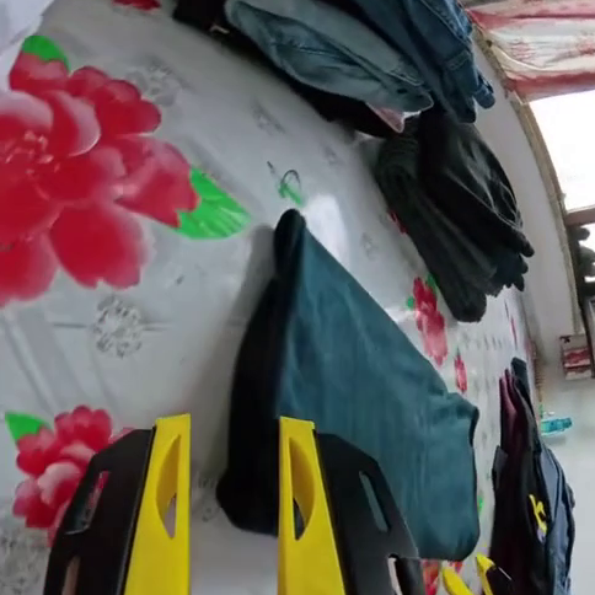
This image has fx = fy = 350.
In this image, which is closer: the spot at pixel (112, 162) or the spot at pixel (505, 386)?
The spot at pixel (112, 162).
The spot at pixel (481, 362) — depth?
~996mm.
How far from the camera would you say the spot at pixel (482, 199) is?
~697mm.
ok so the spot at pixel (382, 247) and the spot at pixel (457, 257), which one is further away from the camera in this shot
The spot at pixel (457, 257).
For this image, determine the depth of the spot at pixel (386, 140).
~741mm.
